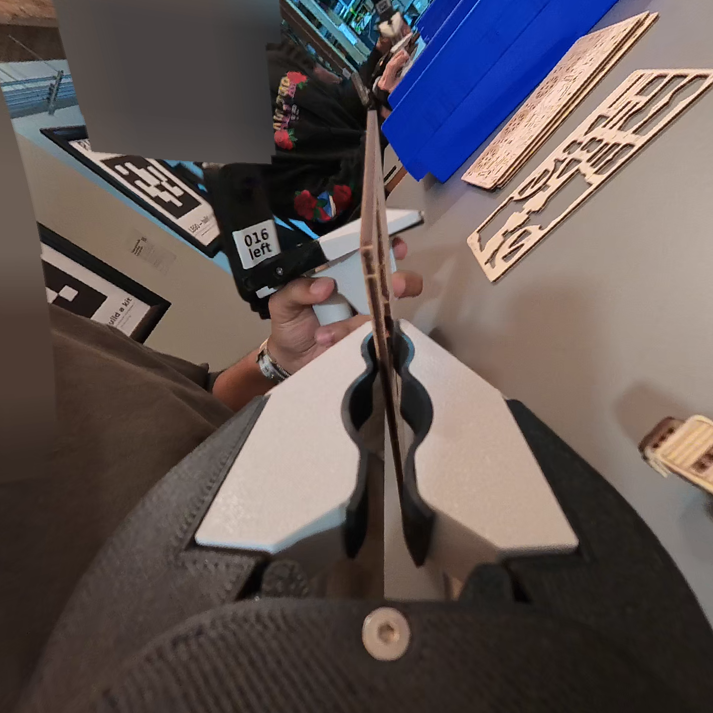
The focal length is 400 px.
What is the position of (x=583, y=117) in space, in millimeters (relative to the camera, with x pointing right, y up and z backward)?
(182, 190, -305)

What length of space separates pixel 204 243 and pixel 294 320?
57.7cm

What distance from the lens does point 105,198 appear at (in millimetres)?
3555

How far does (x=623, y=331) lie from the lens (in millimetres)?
172

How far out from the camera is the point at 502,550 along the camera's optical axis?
0.202ft

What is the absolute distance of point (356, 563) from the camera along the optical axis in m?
0.23

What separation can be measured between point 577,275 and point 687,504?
0.14 m

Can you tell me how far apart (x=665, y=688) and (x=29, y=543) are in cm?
26.7

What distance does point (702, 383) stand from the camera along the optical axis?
0.436ft

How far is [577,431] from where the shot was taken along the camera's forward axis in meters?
0.17

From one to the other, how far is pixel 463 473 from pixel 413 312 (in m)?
0.30

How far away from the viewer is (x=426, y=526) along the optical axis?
7.1 cm

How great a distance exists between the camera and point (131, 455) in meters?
0.27

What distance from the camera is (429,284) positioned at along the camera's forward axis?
37.3 centimetres

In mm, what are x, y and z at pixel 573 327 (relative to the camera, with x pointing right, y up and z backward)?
(113, 15, -198)

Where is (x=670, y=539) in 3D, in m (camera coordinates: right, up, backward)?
(0.099, -0.057, -0.118)
